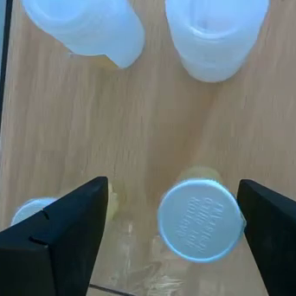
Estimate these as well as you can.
A grasp on the white cap near 198,220 requires a jaw opening of about twenty-seven millimetres.
In camera coordinates, the white cap near 198,220 has a depth of eighty-nine millimetres.
